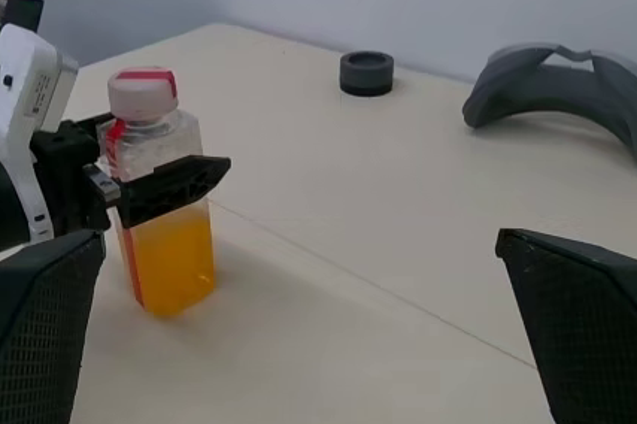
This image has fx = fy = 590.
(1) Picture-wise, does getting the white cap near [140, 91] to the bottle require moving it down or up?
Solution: down
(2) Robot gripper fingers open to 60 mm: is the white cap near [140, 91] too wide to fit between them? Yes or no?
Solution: no
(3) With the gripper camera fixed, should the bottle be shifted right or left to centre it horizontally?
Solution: right
